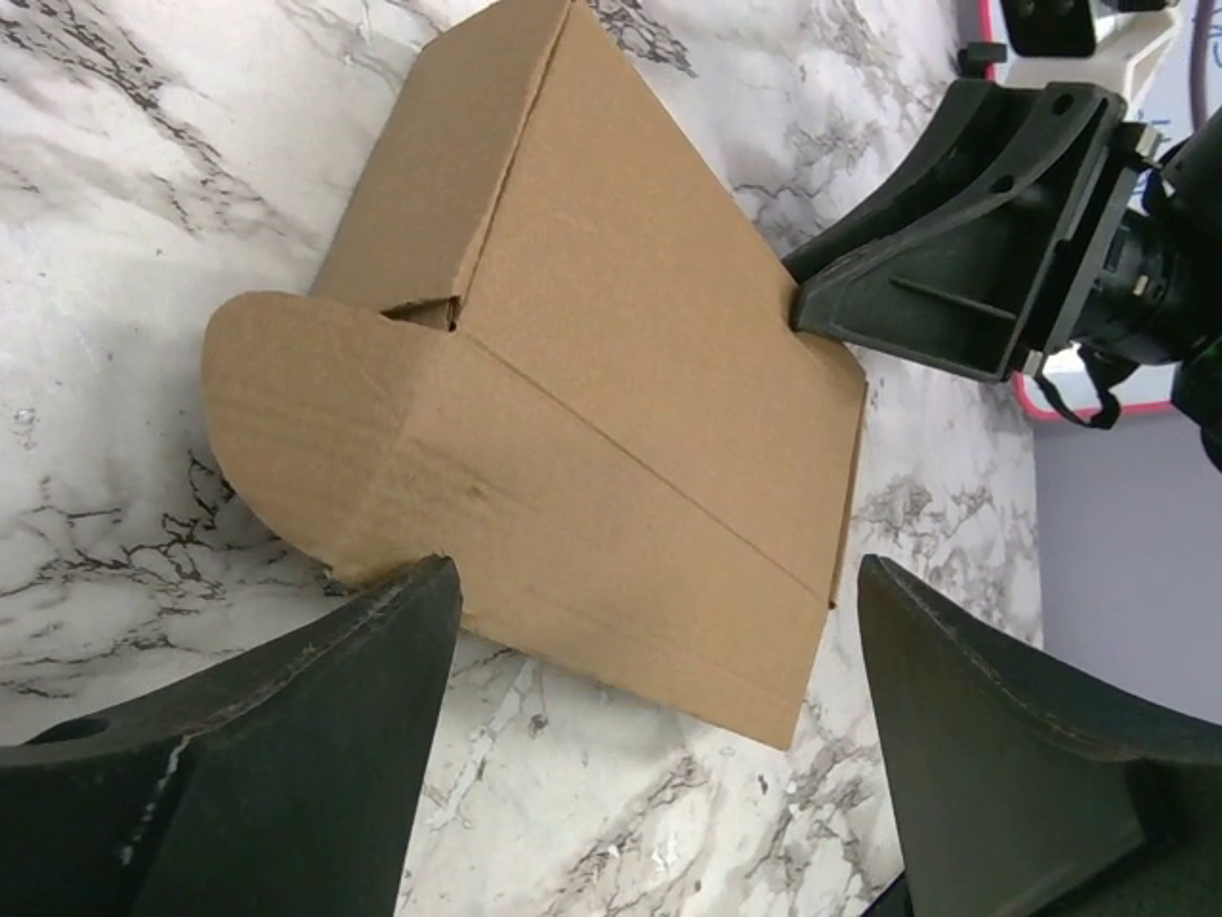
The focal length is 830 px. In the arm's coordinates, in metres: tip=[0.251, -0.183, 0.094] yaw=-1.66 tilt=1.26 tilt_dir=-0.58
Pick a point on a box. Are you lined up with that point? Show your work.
Box: pixel (537, 402)
Where the gripper would land if lowered straight down: (520, 573)
Error right in the image: about 0.000 m
Error up in the image: about 0.035 m
Image right, in the arm's axes = (cos(yaw), sin(yaw)) = (cos(-1.66), sin(-1.66)) = (-0.089, -0.996)
Image up, in the arm's axes = (-sin(yaw), cos(yaw)) = (0.996, -0.089)
Move = error right * image right + error up * image up = 0.000 * (-0.089, -0.996) + 0.035 * (0.996, -0.089) = (0.035, -0.003) m
Goal = tip + move = (0.251, -0.183) + (0.035, -0.003) = (0.286, -0.186) m
Length of the move = sqrt(0.035^2 + (-0.003)^2) = 0.035 m
Lined up (within 0.02 m)? 0.035 >= 0.02, so no
